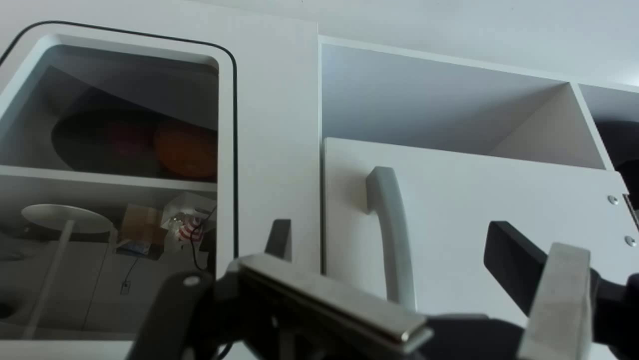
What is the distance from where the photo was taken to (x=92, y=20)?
9.97 inches

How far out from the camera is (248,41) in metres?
0.271

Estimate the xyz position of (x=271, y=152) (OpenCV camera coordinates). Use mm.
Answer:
(-31, -19, 231)

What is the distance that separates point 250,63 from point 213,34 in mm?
37

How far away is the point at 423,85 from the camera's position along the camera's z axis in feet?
1.149

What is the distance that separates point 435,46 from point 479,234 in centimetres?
23.6

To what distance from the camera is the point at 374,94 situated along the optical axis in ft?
1.184

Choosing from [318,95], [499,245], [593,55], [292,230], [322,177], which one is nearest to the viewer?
[499,245]

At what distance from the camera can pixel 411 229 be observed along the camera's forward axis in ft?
0.750

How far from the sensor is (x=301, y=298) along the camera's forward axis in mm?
91

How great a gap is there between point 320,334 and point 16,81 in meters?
0.251

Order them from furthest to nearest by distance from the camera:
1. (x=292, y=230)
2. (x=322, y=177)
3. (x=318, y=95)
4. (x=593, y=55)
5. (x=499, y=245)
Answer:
(x=593, y=55) > (x=318, y=95) > (x=322, y=177) > (x=292, y=230) > (x=499, y=245)

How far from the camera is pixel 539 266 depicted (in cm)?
12.2

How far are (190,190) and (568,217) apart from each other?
25.9 cm

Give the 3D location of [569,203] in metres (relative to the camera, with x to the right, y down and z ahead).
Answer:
(0.180, 0.015, 0.266)

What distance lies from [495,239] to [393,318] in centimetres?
9.4

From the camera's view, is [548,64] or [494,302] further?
[548,64]

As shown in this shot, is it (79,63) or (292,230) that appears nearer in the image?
(292,230)

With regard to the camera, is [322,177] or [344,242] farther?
[322,177]

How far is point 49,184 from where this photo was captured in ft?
0.717

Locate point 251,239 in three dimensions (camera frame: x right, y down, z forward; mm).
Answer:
(-39, 32, 203)

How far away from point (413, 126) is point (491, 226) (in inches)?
10.38

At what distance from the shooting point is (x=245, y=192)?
0.215m
